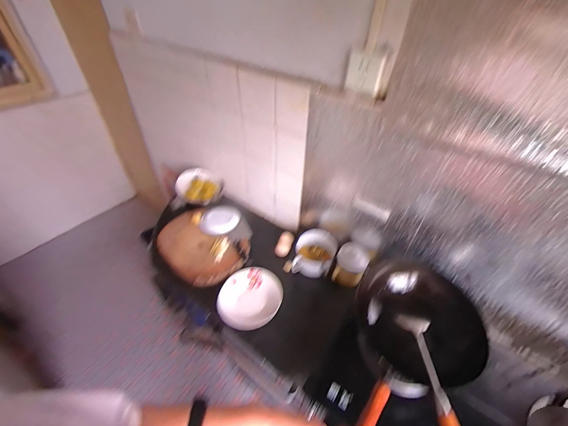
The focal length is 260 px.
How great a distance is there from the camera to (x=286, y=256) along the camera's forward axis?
0.996m

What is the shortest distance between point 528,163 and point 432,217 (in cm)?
23.6

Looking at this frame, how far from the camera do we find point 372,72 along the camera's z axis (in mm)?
593

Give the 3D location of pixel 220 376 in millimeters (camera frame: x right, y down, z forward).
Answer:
(-317, 830, 1328)

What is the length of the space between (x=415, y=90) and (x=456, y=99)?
0.085m

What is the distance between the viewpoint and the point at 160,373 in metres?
1.343

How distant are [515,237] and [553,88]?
32.4cm

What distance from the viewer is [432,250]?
0.747m

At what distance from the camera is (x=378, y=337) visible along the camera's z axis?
0.703 m

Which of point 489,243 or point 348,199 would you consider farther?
point 348,199

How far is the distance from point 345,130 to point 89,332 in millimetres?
1708

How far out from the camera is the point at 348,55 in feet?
1.976

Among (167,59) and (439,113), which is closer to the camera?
(439,113)

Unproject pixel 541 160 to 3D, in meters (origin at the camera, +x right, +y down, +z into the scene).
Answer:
(0.499, -0.102, 0.491)

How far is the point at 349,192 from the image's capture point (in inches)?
32.27

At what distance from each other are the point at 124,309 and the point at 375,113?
1.694 meters

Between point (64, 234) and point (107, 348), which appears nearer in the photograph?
point (107, 348)

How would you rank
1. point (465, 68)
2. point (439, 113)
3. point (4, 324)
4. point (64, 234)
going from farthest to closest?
point (64, 234), point (4, 324), point (439, 113), point (465, 68)

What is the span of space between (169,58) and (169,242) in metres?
0.792

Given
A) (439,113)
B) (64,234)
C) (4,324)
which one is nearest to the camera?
(439,113)

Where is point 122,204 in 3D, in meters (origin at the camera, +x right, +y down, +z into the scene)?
(-1.311, -0.067, 2.173)

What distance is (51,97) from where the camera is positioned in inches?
63.98

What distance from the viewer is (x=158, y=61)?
115.6 cm
